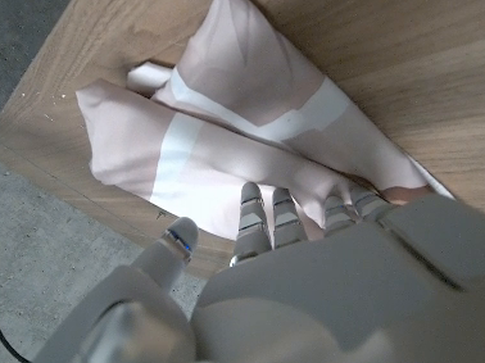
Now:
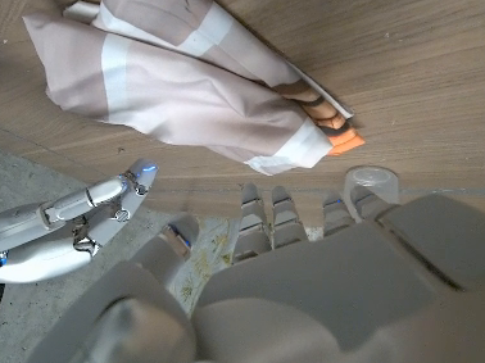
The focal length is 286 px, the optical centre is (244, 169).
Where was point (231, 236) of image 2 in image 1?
hidden
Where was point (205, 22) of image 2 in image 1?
[312, 100]
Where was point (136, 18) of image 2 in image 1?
[216, 90]
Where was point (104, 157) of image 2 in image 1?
[143, 216]
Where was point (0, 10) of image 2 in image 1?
[63, 65]
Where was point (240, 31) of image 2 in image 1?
[356, 115]
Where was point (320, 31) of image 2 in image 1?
[484, 126]
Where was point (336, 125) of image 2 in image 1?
hidden
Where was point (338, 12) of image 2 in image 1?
out of view
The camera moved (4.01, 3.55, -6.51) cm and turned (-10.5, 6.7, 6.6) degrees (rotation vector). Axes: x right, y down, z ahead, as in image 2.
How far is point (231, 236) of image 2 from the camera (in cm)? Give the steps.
In image 1: hidden, so can't triangulate
Depth by eye ≈ 94.2 cm
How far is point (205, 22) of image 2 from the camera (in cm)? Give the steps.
In image 1: (312, 100)
Lens distortion: small, but non-square pixels can throw off triangulation
Depth by eye ≈ 20.3 cm
